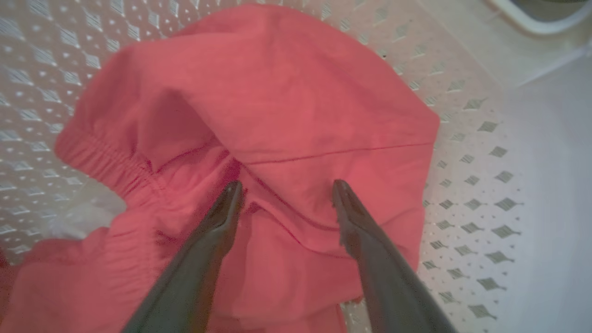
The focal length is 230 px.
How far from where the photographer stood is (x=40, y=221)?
12.5 centimetres

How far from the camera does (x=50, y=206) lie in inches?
5.00

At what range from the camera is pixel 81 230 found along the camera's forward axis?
5.47 inches

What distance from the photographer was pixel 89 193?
0.478ft
